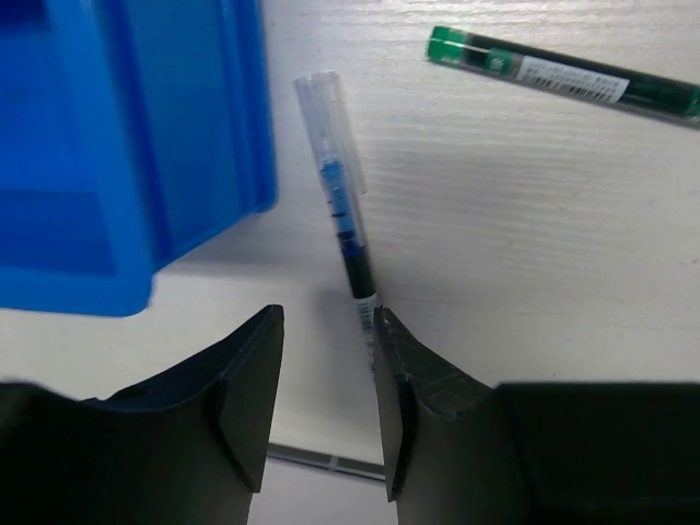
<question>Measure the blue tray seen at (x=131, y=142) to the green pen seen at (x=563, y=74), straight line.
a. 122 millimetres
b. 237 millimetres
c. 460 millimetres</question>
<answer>a.</answer>
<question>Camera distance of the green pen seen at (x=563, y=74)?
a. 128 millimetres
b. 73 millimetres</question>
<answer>a.</answer>
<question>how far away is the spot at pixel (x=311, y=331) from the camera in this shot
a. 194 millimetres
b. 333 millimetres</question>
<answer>a.</answer>
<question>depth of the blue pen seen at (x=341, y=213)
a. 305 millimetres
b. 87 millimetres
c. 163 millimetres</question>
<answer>c.</answer>
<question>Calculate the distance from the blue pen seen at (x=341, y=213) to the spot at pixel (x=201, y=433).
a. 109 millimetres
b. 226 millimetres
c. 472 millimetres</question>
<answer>a.</answer>
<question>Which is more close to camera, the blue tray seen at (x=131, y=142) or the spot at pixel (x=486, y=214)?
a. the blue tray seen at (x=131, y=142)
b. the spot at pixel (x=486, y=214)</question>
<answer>a.</answer>
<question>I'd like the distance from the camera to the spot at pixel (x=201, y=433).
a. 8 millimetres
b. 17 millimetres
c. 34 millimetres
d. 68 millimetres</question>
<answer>d.</answer>
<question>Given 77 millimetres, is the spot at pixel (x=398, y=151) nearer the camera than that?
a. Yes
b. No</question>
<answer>b.</answer>
